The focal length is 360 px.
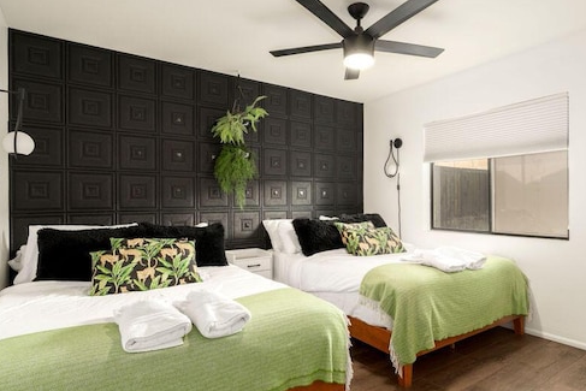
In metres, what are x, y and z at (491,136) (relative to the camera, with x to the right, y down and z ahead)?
(1.94, -0.57, 3.40)

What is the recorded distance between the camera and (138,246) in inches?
97.4

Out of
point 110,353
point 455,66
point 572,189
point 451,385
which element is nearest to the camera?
point 110,353

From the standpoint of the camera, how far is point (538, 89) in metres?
3.00

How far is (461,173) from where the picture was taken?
13.3 feet

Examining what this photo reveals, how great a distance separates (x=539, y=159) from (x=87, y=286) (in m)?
4.19

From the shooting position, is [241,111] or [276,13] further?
[241,111]

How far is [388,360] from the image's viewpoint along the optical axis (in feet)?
8.56

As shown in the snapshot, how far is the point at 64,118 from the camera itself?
122 inches

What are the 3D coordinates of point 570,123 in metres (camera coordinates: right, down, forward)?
(2.27, -0.59, 2.80)

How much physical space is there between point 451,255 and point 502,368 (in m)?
0.88

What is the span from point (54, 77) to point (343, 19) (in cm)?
233

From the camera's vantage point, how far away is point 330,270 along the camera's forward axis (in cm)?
298

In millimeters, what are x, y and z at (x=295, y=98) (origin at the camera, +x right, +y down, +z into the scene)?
(43, -1137, 4277)

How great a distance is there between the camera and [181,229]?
2922 millimetres

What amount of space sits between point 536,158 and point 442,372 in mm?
2512

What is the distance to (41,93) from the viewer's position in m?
3.01

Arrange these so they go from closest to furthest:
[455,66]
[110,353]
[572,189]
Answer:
[110,353] → [572,189] → [455,66]

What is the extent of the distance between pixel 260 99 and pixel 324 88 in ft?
2.89

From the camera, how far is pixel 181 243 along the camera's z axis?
2587 millimetres

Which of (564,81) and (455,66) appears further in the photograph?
(455,66)

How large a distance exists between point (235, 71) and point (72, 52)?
53.9 inches

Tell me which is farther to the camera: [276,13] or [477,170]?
[477,170]
